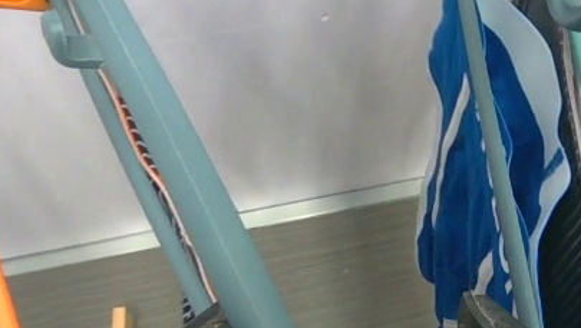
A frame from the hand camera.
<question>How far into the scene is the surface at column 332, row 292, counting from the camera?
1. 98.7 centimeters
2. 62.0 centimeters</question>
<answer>2. 62.0 centimeters</answer>
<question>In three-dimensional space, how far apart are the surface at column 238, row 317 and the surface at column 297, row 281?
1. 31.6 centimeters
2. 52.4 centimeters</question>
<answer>2. 52.4 centimeters</answer>
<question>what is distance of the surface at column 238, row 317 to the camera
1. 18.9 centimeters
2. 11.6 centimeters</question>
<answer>2. 11.6 centimeters</answer>
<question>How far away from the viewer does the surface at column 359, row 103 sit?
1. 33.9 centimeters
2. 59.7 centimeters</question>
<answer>2. 59.7 centimeters</answer>
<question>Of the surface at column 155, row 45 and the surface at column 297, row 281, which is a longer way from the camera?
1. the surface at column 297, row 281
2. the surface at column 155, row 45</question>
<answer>1. the surface at column 297, row 281</answer>
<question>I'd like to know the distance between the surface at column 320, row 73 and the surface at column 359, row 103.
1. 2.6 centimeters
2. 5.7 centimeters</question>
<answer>2. 5.7 centimeters</answer>
